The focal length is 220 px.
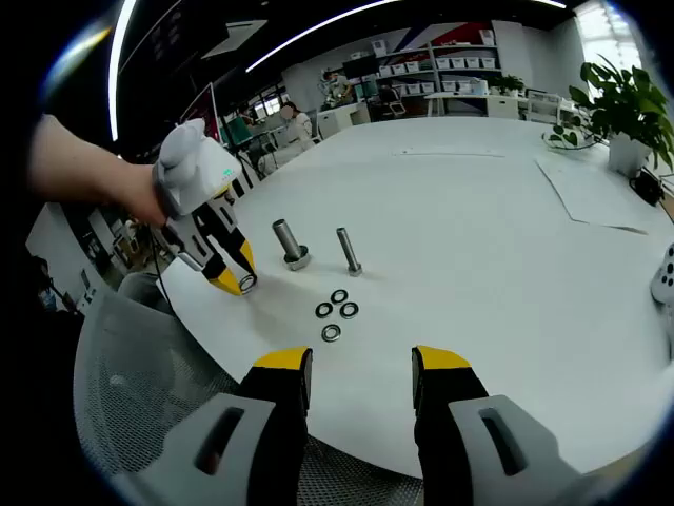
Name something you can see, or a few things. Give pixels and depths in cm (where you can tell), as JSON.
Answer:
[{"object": "potted plant", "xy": [627, 111]}, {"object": "washer", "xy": [245, 281], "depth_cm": 30.2}, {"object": "thick stud", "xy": [288, 242], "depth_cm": 27.1}]

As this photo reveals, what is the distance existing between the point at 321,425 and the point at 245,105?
6.168 meters

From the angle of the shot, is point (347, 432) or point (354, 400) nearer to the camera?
point (347, 432)

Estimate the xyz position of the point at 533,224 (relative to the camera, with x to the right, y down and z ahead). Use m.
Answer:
(0.246, -0.037, 0.225)

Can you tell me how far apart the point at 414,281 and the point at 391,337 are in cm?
6.6

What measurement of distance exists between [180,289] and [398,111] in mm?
5015

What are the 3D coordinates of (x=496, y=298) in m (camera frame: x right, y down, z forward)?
(0.137, 0.045, 0.175)

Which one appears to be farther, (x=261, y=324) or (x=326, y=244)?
(x=326, y=244)

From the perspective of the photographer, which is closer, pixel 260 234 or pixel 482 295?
pixel 482 295

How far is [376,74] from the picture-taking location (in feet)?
13.240

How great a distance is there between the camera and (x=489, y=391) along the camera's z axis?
0.118m

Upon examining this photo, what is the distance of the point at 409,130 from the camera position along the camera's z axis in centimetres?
73.8

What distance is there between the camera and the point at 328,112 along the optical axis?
10.284ft

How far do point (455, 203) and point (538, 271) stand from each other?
6.47 inches

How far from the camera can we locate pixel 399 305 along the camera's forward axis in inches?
8.12

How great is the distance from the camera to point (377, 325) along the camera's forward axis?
0.196 meters

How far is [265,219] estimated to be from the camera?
1.470 feet

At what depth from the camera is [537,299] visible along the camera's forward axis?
0.154 metres
